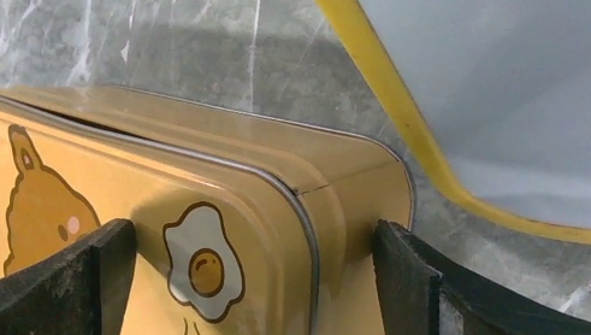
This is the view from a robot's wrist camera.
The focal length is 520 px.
[request] farther from camera: the surface at (6,66) than the surface at (506,198)?
(a) No
(b) Yes
[reply] (b) Yes
[request] What is the distance between the camera and the surface at (366,309)?
(a) 103 mm
(b) 153 mm
[reply] (b) 153 mm
[request] For the surface at (279,162) and the surface at (66,284), whose distance to the camera is larger?
(a) the surface at (66,284)
(b) the surface at (279,162)
[reply] (b) the surface at (279,162)
[request] how far away is the surface at (235,188) from the camera in this shot
(a) 249 mm
(b) 63 mm
(c) 125 mm
[reply] (c) 125 mm
[request] Find the distance between the surface at (480,13) and the camera.
(a) 33 mm
(b) 70 mm
[reply] (b) 70 mm
[request] How far do you reckon the surface at (480,13) is from the surface at (279,162)?
(a) 77 mm
(b) 46 mm
[reply] (a) 77 mm
